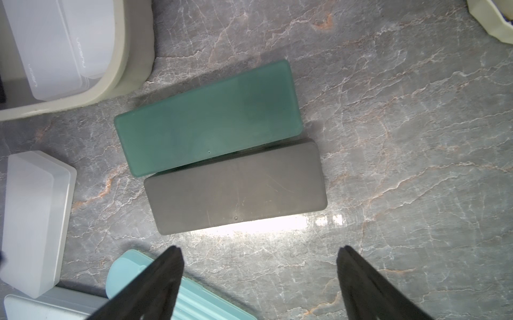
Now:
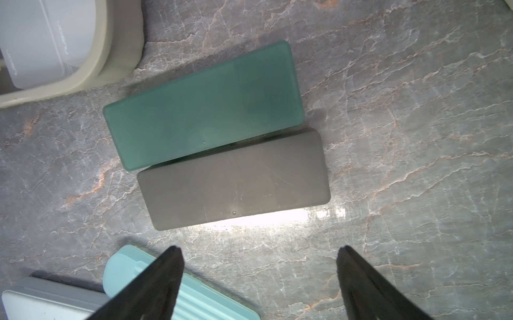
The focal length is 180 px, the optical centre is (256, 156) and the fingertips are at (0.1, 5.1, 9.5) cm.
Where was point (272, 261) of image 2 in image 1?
[271, 266]
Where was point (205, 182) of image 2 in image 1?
[208, 188]
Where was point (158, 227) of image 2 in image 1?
[162, 231]
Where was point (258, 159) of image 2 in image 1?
[259, 167]
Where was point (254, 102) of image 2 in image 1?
[255, 114]
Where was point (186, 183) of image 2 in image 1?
[191, 189]
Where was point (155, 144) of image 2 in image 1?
[162, 152]
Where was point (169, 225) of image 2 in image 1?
[173, 230]
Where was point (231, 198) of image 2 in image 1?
[233, 204]
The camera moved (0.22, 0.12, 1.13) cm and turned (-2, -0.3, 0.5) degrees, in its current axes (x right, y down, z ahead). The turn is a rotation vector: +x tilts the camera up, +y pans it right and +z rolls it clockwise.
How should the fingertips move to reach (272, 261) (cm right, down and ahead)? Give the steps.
In image 1: (271, 266)
Lens distortion: small
With the camera's turn undone = (271, 266) rotated by (2, 0.3, -0.5) degrees = (273, 257)
Shift in y = 257 − 261 = -4 px, too small to triangulate
Depth ≈ 21.9 cm
Right of the camera ≈ 1.9 cm
Down from the camera ≈ 12.0 cm
Offset = (right, down, depth) − fingertips = (1.9, 12.0, 21.9) − (0.1, 5.1, 9.5) = (1.8, 6.9, 12.4) cm
Would the fingertips close on that exact spot? no
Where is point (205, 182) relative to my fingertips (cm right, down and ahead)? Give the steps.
In image 1: (208, 188)
Lens distortion: small
With the camera's turn undone = (208, 188) rotated by (2, 0.3, -0.5) degrees = (210, 182)
Shift in x = 210 − 205 = 5 px, too small to triangulate
Depth ≈ 18.0 cm
Right of the camera ≈ -5.2 cm
Down from the camera ≈ 2.4 cm
Offset = (right, down, depth) − fingertips = (-5.2, 2.4, 18.0) − (0.1, 5.1, 9.5) = (-5.3, -2.7, 8.5) cm
Would the fingertips close on that exact spot? no
